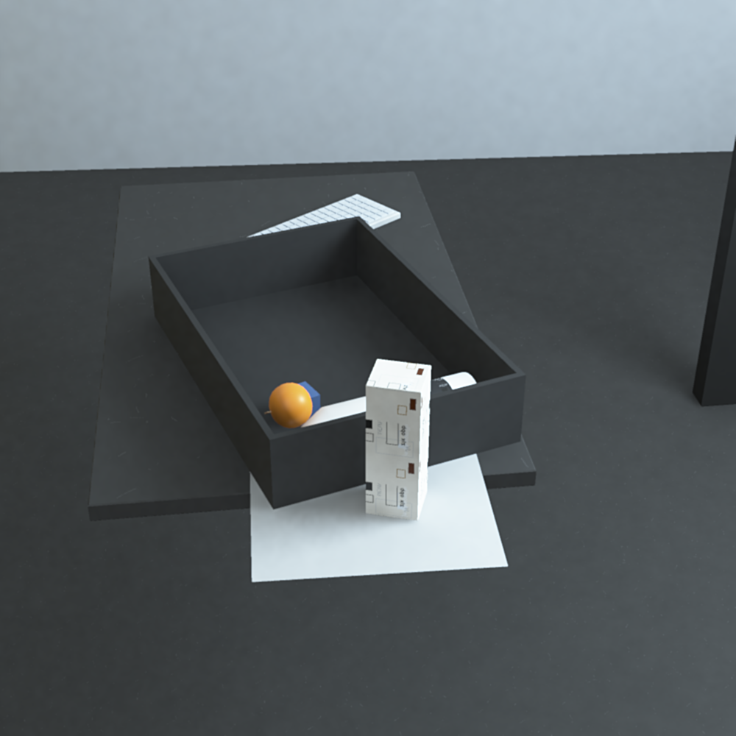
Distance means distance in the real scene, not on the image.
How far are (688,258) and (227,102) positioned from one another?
1.706 meters

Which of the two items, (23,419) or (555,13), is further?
(555,13)

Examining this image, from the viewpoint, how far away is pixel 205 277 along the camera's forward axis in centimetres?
217.5

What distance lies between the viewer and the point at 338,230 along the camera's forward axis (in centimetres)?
224.3

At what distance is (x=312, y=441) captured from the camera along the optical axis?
1689 millimetres

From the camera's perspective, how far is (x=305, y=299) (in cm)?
222.9

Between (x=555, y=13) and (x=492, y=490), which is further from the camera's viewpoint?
(x=555, y=13)

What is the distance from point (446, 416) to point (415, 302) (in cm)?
36.5

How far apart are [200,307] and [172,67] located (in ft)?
7.635

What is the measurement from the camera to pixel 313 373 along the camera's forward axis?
79.42 inches

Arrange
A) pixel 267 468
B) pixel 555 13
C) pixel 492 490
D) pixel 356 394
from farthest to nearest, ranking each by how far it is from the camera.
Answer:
pixel 555 13, pixel 492 490, pixel 356 394, pixel 267 468

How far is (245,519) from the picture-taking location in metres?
2.769

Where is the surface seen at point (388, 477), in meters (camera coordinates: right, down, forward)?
(0.028, 0.149, 1.671)

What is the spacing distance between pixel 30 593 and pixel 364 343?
0.985 meters

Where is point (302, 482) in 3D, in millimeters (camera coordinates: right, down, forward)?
(-92, 160, 1717)

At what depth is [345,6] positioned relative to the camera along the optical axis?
13.865ft

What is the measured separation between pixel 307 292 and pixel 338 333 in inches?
6.33

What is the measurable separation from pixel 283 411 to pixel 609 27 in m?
3.038

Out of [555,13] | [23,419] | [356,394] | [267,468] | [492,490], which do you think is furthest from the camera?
[555,13]

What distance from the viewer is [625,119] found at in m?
4.526

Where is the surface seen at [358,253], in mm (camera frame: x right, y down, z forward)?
(-17, -213, 2277)

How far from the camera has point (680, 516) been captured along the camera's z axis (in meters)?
2.782
